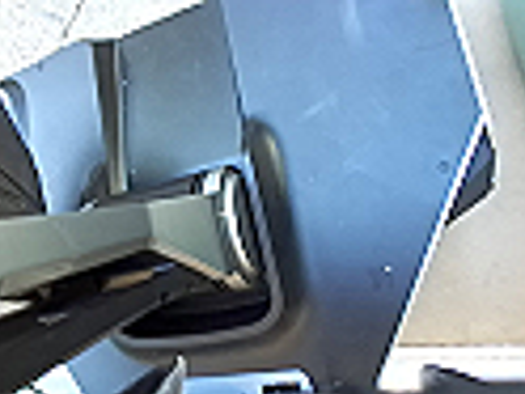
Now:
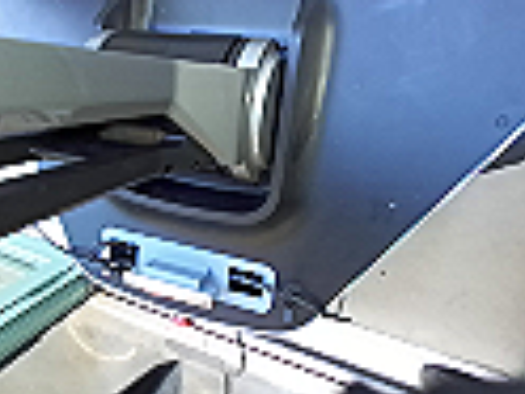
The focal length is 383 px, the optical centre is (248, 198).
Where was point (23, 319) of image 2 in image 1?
out of view
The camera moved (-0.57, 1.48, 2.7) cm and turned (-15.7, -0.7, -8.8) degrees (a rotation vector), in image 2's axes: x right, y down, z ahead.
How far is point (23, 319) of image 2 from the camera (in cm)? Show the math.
Same point in image 1: out of view, so can't triangulate
Depth by eye ~ 85.3 cm
